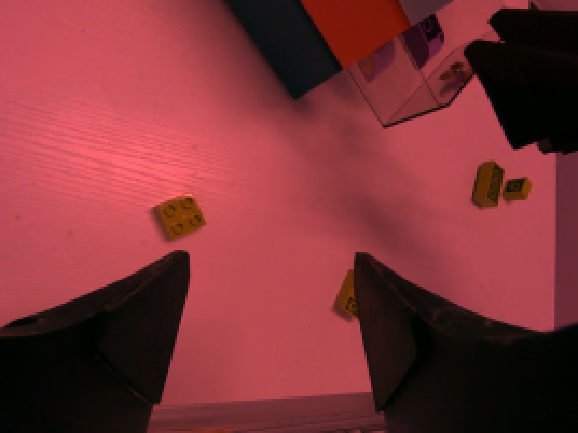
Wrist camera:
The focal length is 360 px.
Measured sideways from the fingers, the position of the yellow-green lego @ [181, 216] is 8 centimetres to the left.
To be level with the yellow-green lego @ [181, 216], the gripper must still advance 11 centimetres.
